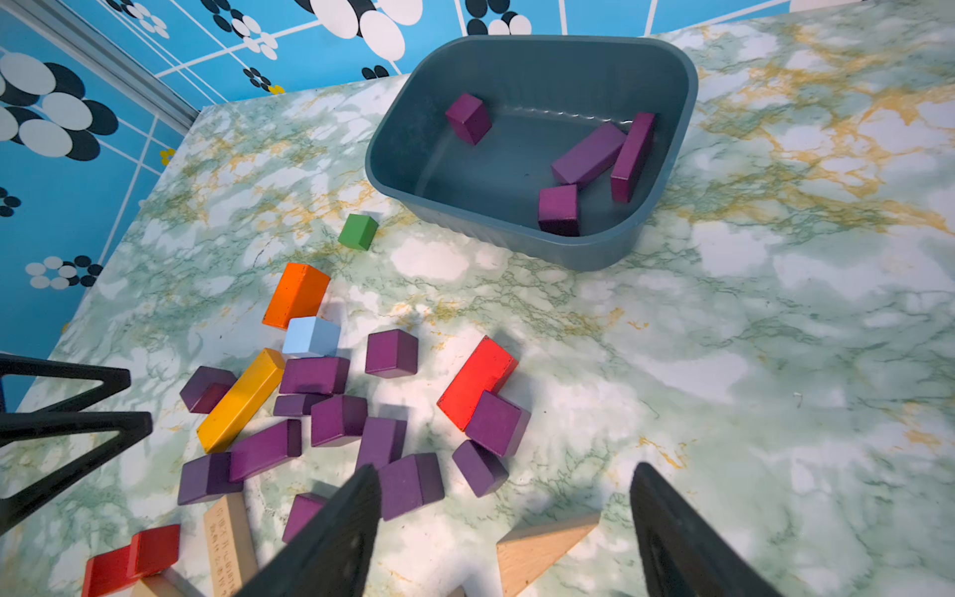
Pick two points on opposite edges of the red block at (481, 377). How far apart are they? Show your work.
Physical size ≈ 5.9 cm
Edge pixels: (450, 419), (502, 349)
Size in the image = sqrt((502 - 450)^2 + (419 - 349)^2) = 87 px
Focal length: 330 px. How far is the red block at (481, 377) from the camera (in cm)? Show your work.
Distance from the camera = focal length * physical size / size in the image = 330 * 5.9 / 87 = 22.4 cm
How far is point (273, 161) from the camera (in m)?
0.443
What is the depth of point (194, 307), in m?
0.384
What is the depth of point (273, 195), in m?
0.416
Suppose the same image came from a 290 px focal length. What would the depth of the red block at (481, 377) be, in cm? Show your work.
Distance from the camera = focal length * physical size / size in the image = 290 * 5.9 / 87 = 19.7 cm
